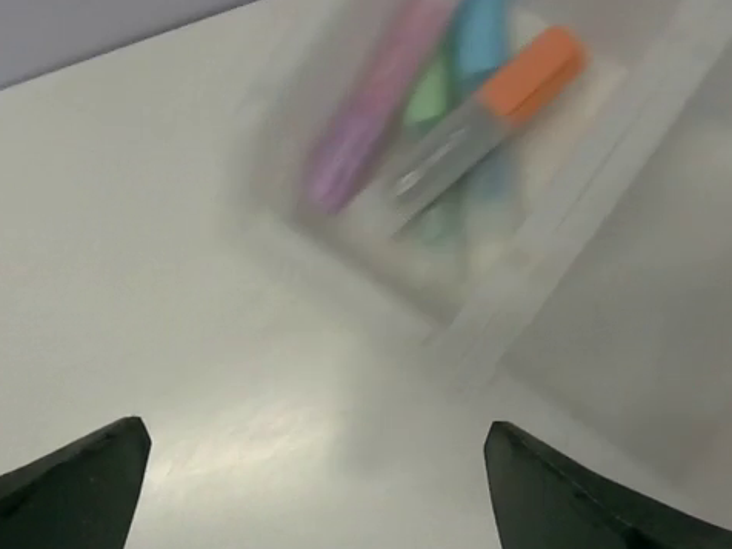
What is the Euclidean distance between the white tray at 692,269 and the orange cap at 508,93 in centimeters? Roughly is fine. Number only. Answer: 11
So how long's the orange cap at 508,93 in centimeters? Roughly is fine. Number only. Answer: 4
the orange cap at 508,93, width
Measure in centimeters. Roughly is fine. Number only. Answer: 2
